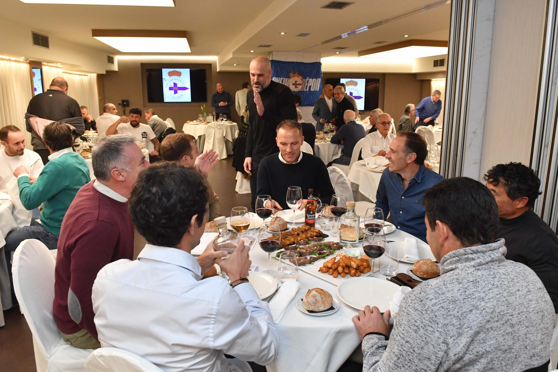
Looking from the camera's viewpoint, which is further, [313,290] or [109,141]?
[109,141]

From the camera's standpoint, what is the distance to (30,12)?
266 inches

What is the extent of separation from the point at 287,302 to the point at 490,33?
3.10 m

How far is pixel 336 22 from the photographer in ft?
21.9

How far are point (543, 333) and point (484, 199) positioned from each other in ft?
1.37

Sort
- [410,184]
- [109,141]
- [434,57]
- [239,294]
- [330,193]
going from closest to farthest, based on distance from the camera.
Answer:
1. [239,294]
2. [109,141]
3. [410,184]
4. [330,193]
5. [434,57]

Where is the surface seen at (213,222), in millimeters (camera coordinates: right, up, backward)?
(-392, -217, -2260)

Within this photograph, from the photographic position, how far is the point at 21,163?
3842mm

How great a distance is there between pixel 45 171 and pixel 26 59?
25.8ft

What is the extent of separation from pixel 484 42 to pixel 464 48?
17 centimetres

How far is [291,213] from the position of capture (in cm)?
262

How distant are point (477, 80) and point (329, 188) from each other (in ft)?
5.50

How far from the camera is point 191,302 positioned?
108 cm

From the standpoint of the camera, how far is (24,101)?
8781 mm

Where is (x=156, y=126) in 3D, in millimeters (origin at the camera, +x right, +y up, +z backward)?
(-2828, 1370, -8700)

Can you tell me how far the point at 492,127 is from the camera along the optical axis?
130 inches

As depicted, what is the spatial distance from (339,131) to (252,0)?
2576 millimetres

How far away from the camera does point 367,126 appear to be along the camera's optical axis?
10698 millimetres

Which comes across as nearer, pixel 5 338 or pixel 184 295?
pixel 184 295

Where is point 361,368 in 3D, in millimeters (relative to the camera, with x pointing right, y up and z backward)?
(344, -761, -1561)

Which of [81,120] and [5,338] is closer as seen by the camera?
[5,338]

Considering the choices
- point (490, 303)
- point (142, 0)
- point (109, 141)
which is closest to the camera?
point (490, 303)

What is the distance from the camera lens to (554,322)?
1102 mm
